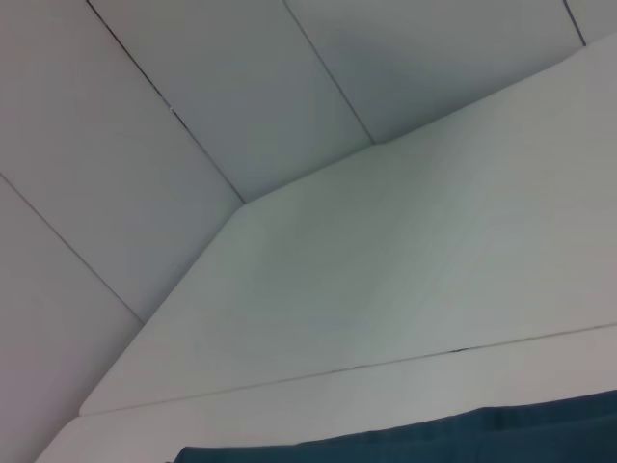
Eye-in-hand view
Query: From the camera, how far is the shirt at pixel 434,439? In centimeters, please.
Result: Around 44.1 cm.
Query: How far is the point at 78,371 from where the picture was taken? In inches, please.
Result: Around 39.6 in.
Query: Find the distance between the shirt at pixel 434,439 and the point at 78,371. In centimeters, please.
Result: Around 75.2 cm.
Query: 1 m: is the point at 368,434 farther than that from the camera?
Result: No.
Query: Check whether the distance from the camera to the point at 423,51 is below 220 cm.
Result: Yes.
